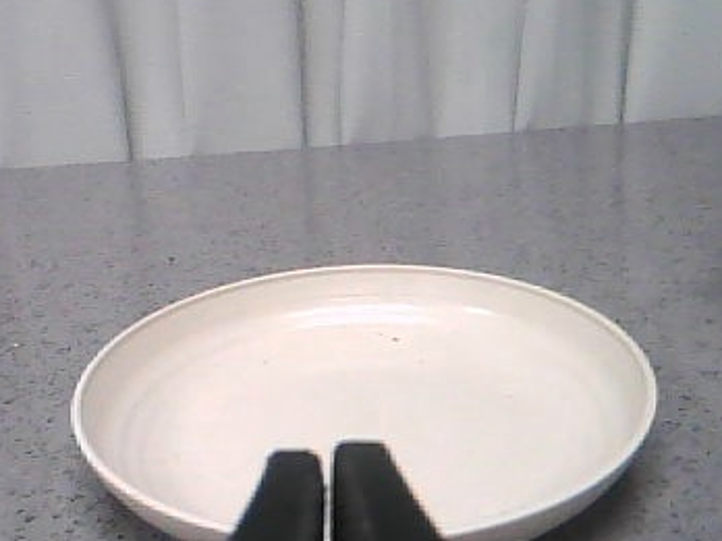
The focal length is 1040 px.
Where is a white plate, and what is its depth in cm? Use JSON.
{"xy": [509, 399], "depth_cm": 37.8}
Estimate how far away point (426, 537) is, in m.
0.095
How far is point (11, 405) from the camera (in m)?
0.411
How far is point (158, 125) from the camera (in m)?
0.764
